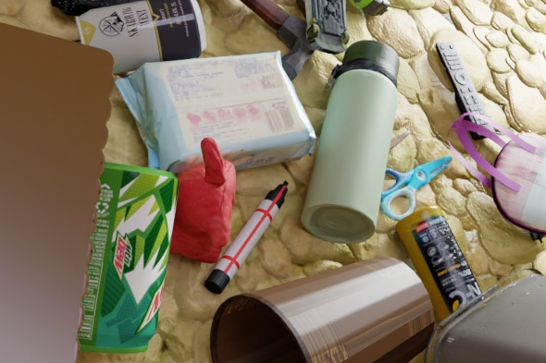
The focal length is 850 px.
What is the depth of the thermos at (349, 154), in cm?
90.7
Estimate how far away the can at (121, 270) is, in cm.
68.4
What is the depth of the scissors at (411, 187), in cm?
96.3
